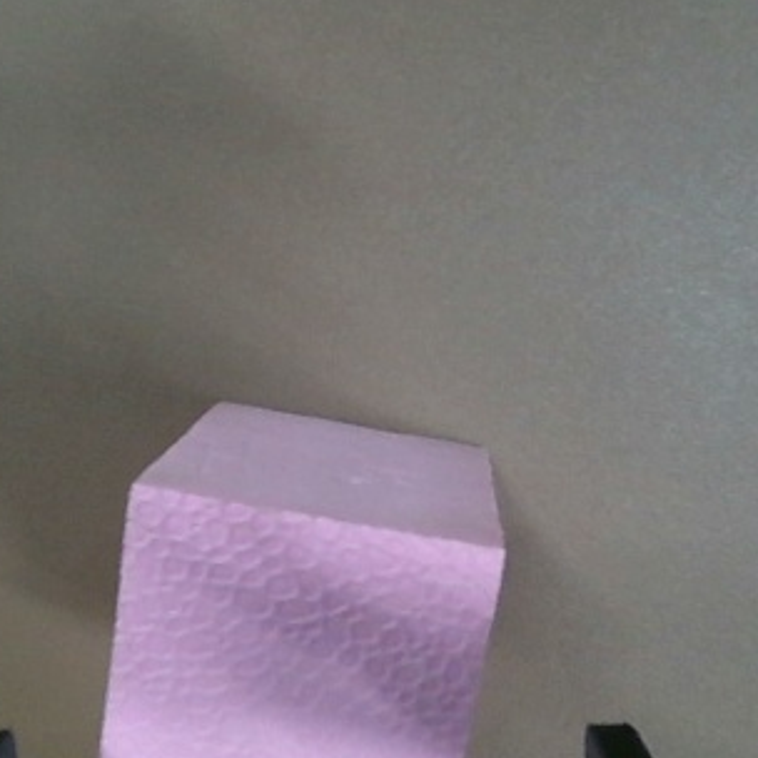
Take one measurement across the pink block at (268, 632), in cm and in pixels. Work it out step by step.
Actual size ≈ 5.8 cm
Endpoints: (118, 606), (479, 669)
Apparent size = sqrt((479 - 118)^2 + (669 - 606)^2) = 366 px
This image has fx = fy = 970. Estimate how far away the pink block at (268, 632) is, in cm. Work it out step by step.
Depth = focal length * actual size / apparent size = 970 * 5.8 / 366 = 15.4 cm
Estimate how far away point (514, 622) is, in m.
0.214
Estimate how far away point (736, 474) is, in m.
0.204
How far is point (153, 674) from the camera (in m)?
0.156
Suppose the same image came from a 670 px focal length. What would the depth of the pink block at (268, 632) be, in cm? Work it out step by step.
Depth = focal length * actual size / apparent size = 670 * 5.8 / 366 = 10.6 cm
